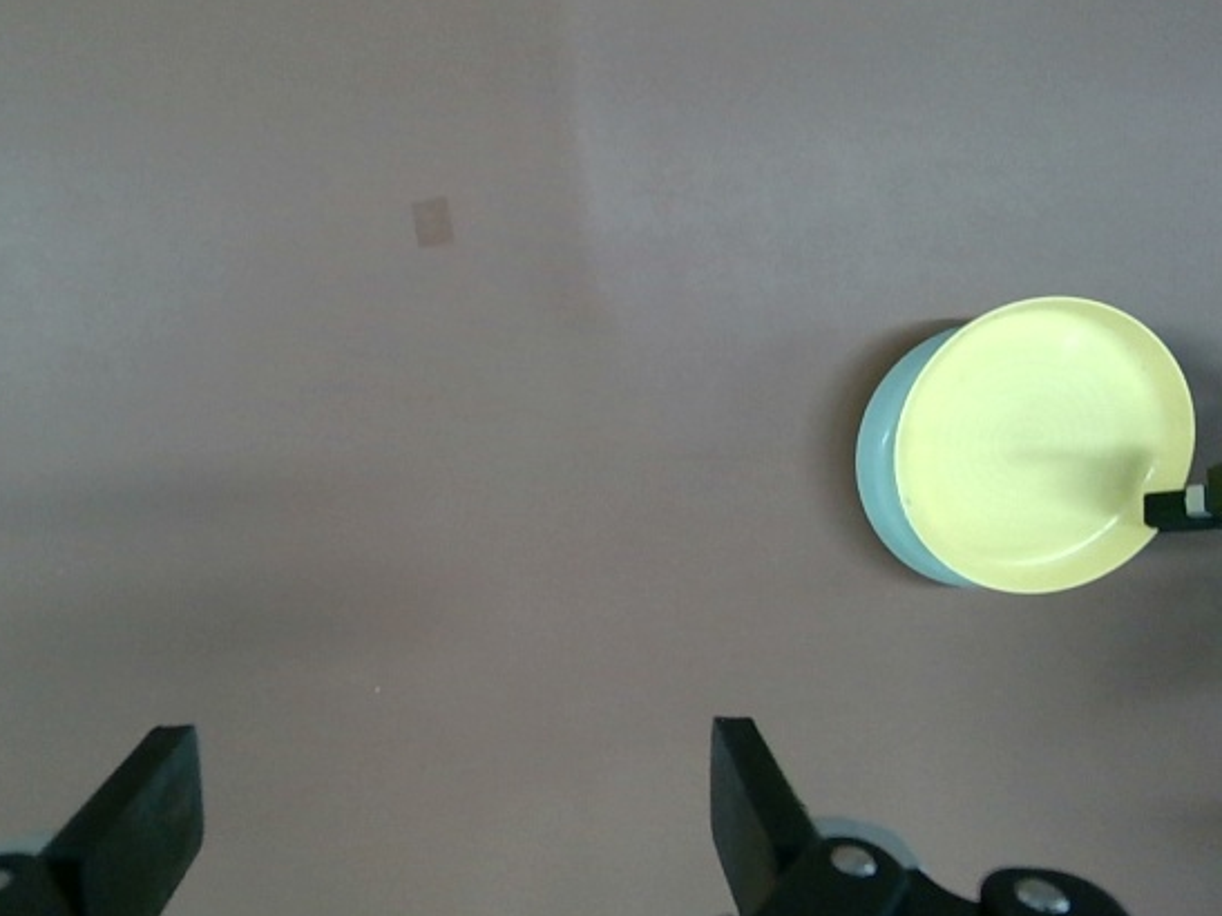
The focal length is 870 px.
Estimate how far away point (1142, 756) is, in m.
0.609
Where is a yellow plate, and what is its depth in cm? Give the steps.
Position in the image: (1051, 412)
Opposite edges: (967, 578), (1117, 311)
Size in pixels = √((1117 - 967)² + (578 - 311)²) = 306 px
True size ≈ 19.3 cm
Distance from the camera = focal length × true size / size in pixels = 870 × 19.3 / 306 = 54.9 cm
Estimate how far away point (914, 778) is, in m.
0.608
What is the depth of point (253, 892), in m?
0.610
